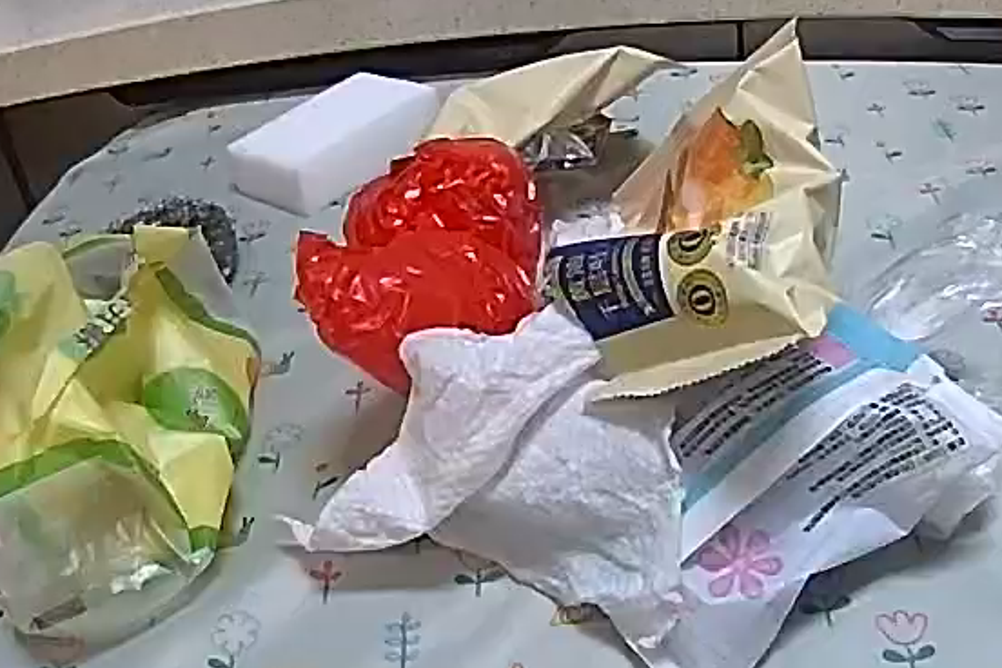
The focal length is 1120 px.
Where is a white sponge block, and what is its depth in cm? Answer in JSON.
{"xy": [343, 135], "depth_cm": 55.3}
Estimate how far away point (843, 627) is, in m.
0.32
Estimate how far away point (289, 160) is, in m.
0.54
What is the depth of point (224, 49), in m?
0.64
